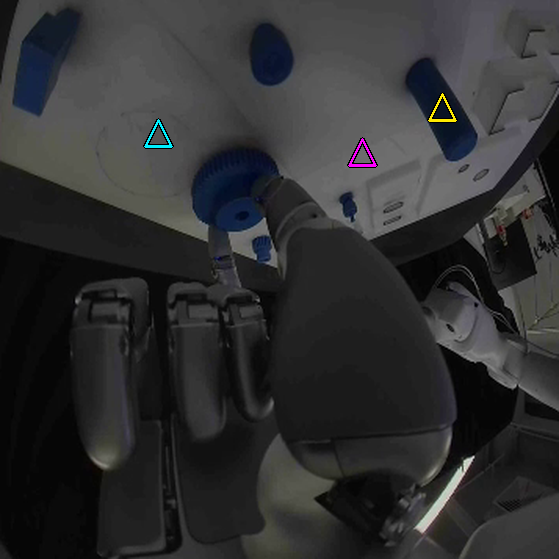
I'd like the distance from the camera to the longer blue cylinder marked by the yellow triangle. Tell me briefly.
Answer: It's 2.3 in away.
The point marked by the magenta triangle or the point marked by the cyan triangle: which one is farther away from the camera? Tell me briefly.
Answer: the point marked by the magenta triangle
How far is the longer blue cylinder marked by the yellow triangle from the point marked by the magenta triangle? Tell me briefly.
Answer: Just about 3.2 in.
